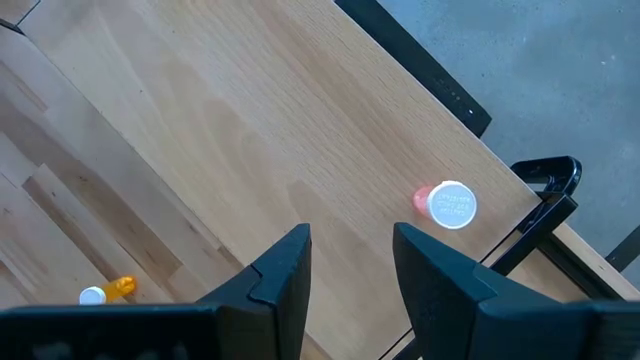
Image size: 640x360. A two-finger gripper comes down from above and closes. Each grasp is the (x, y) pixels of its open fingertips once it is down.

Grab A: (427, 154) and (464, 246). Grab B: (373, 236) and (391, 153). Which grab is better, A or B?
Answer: A

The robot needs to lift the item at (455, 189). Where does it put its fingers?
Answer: [[431, 239], [443, 167]]

